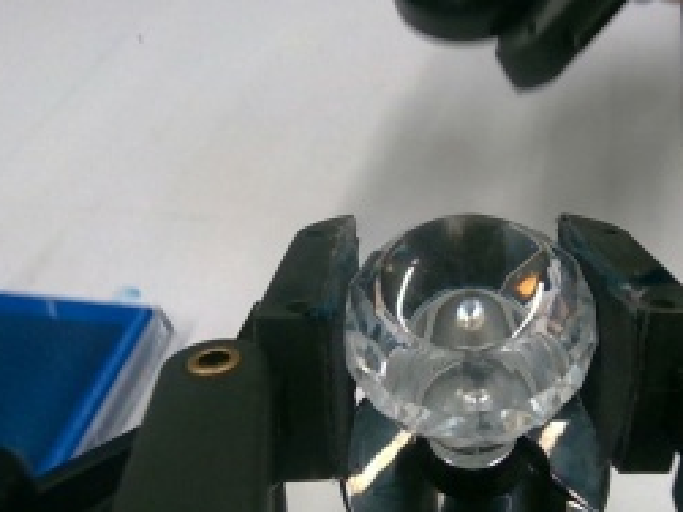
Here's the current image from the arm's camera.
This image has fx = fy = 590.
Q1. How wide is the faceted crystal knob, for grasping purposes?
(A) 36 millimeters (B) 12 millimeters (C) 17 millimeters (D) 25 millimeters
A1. (A)

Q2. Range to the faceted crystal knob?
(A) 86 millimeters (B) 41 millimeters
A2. (A)

